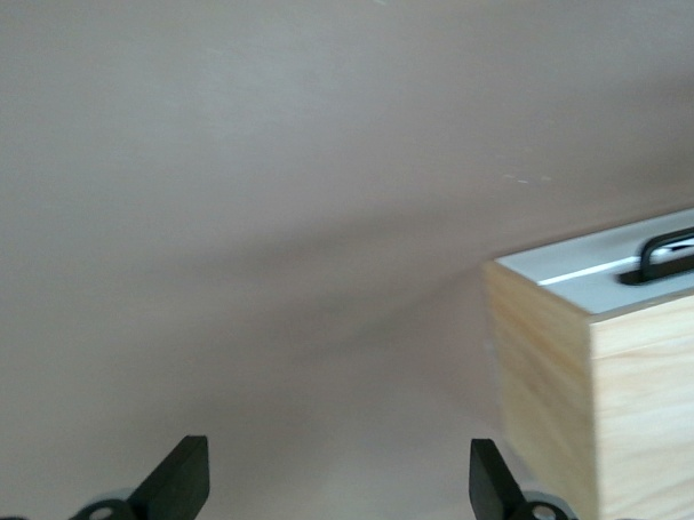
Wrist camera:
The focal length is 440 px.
Determine how far the end effector tips are from the box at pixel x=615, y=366. Answer in mm. No need to be exact. Use a full sentence. -> Distance from the claw tips to the box is estimated at 290 mm.
How much more forward travel do the fingers need to be level with the handle in mm? No need to be exact. Use a full sentence. -> The fingertips would draw even with the handle after a forward move of 222 mm.
need to line the fingers up with the handle, which way, left or right? Use a full sentence. -> To line up with the handle, the gripper must shift right.
Looking at the wrist feed, should the fingers be moved up or down to point at the handle? Use a full sentence. -> Per the wrist feed, pointing the jaws at the handle needs a move up.
